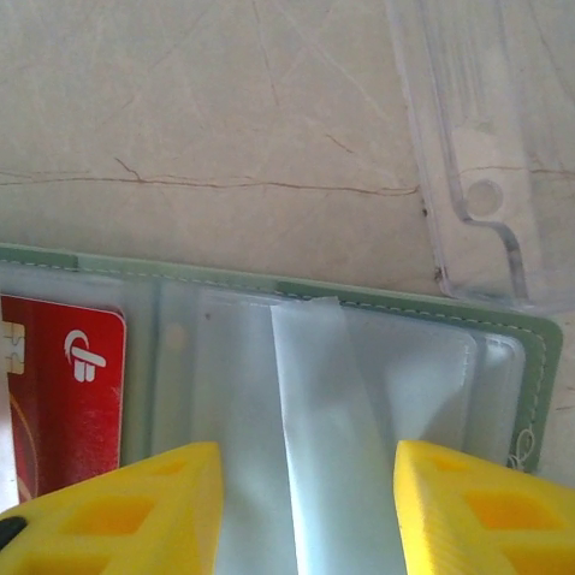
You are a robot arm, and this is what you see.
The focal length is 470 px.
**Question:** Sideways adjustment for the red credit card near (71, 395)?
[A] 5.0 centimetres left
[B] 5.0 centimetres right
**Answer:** [A] 5.0 centimetres left

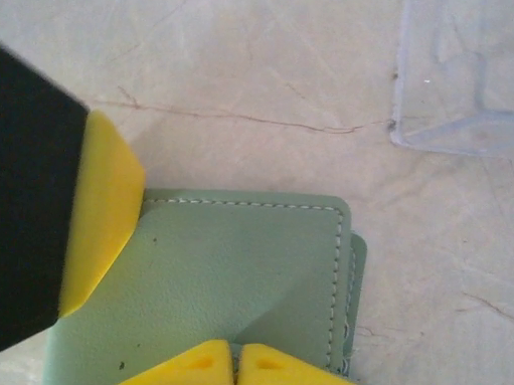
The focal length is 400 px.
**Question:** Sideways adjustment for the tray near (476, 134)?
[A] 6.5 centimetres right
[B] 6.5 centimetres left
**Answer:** [A] 6.5 centimetres right

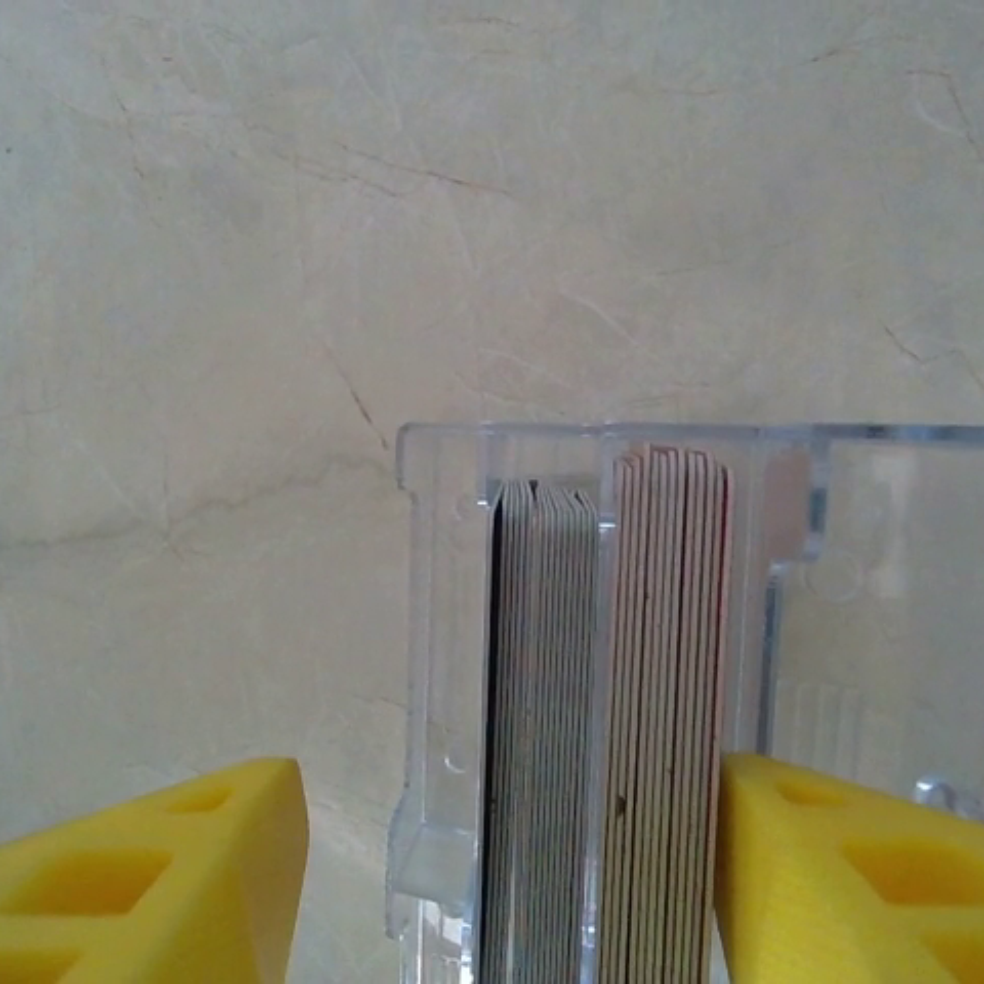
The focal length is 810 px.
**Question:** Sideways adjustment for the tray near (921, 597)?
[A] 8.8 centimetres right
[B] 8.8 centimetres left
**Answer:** [A] 8.8 centimetres right

